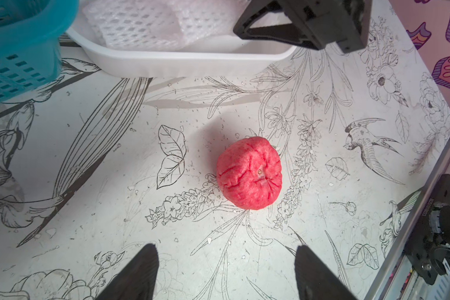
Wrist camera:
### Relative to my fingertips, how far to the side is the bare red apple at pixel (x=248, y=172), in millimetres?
19 to the right

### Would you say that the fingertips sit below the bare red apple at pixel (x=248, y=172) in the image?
yes

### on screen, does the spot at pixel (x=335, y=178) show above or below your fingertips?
above

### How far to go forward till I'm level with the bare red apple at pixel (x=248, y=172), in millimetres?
91

